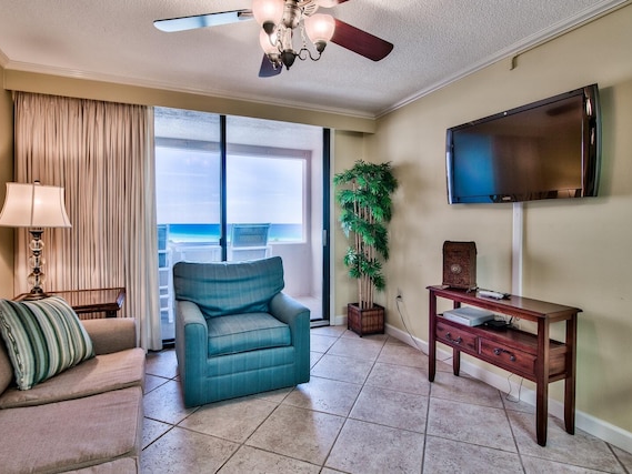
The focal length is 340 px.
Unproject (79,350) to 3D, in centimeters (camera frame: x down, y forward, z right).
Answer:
(61, 183, -129)

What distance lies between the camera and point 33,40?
90.7 inches

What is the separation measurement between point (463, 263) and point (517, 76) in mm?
1393

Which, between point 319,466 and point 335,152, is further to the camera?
point 335,152

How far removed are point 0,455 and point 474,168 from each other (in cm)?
303

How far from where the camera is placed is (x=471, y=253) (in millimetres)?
2527

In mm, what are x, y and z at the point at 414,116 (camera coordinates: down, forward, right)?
(-1209, 3430, 982)

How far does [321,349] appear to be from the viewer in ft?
11.0

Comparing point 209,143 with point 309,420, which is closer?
point 309,420

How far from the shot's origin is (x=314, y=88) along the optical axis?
321 cm

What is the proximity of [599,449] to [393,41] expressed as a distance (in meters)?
2.75

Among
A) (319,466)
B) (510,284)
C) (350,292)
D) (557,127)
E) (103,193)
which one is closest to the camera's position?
(319,466)

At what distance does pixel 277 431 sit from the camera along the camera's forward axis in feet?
6.63

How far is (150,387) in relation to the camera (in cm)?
253

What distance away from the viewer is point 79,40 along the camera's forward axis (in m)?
2.32

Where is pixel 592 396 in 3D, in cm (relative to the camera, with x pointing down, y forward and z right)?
(95, 206, 164)

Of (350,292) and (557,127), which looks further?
(350,292)

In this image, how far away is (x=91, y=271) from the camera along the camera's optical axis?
2.97 m

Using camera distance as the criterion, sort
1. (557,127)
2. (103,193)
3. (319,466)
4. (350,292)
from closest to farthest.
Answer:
(319,466) → (557,127) → (103,193) → (350,292)

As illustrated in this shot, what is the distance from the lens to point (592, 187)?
76.6 inches

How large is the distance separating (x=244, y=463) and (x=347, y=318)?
8.18ft

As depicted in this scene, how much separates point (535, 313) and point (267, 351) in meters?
1.69

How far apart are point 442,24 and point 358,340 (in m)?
2.86
